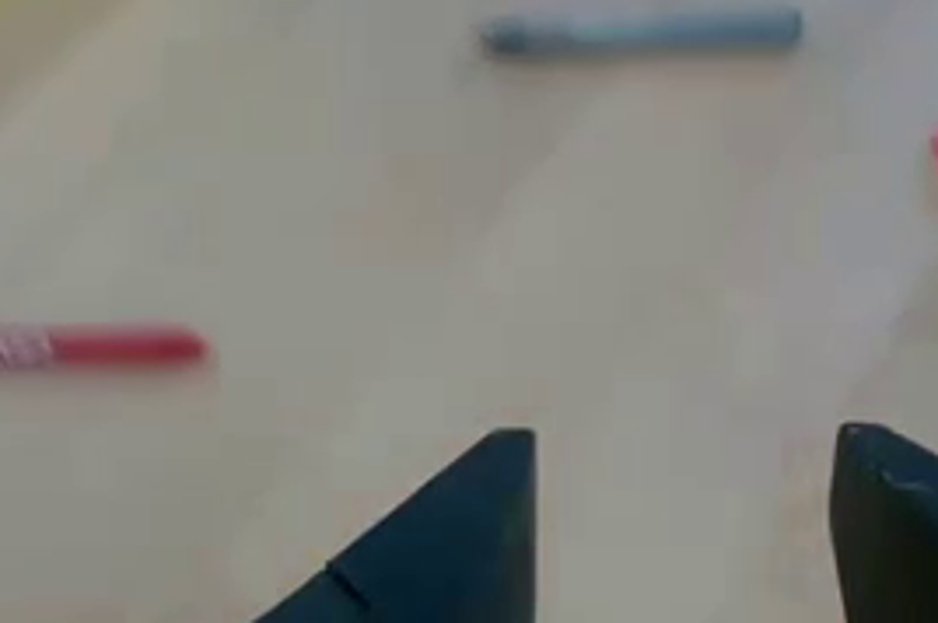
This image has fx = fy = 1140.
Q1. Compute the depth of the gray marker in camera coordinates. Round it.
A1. Estimated at 0.32 m.

